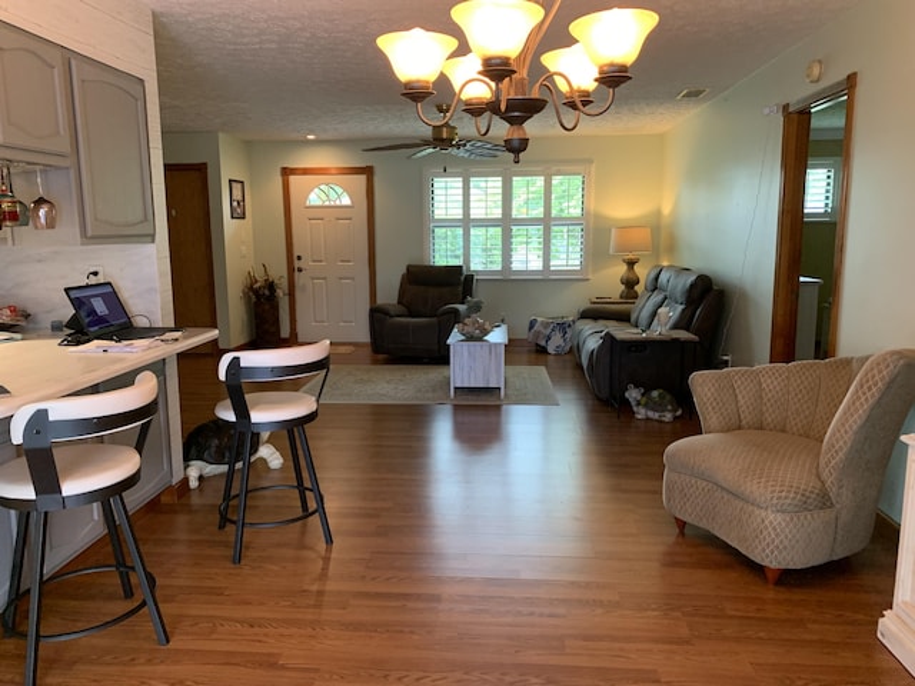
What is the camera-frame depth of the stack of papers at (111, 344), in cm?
264.6
